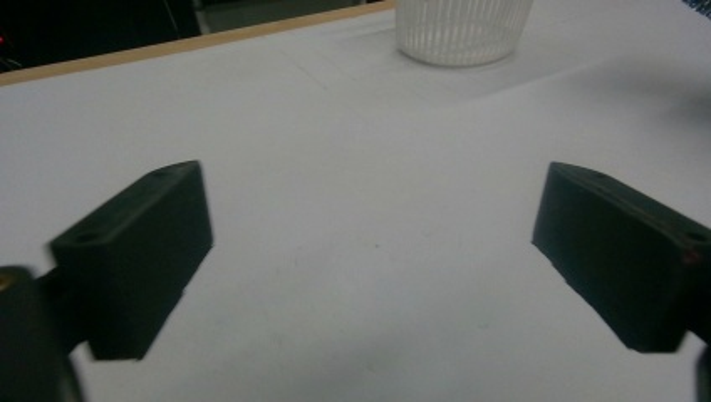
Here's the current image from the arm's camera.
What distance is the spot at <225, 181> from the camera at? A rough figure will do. 0.22 m
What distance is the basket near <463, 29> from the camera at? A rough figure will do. 0.31 m
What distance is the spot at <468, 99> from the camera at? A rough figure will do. 0.30 m
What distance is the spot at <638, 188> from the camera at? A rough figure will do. 0.22 m
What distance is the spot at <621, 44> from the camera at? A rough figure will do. 0.38 m
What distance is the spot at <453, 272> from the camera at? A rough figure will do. 0.17 m
